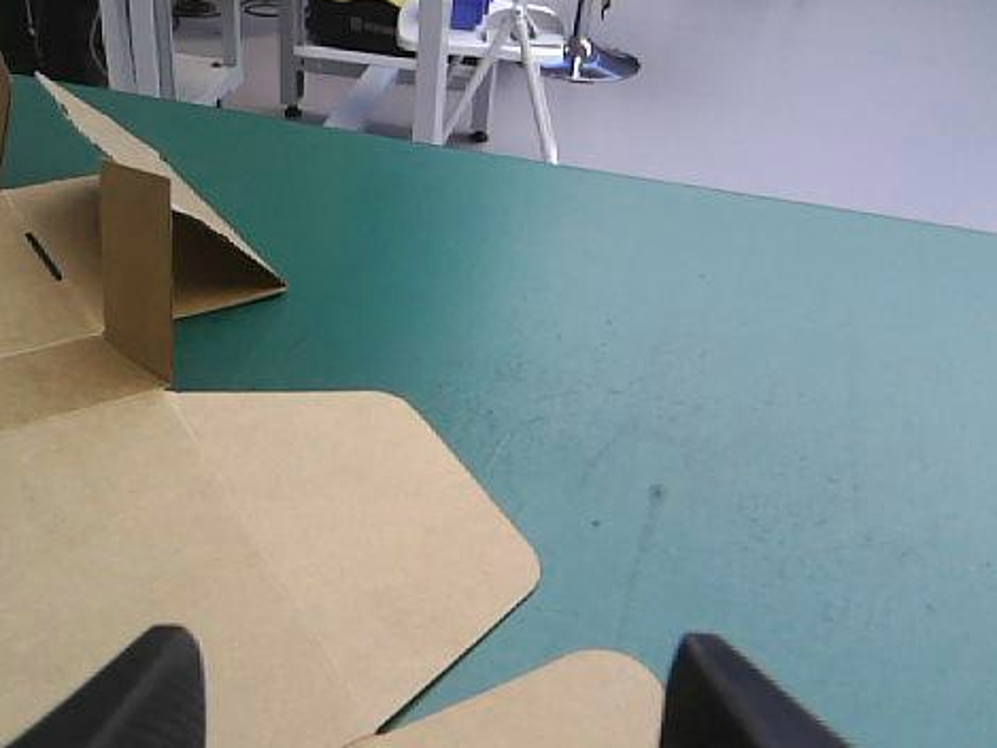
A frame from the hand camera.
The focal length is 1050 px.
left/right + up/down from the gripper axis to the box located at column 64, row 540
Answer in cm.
14 cm left; 11 cm down.
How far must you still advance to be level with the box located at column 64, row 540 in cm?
25 cm.
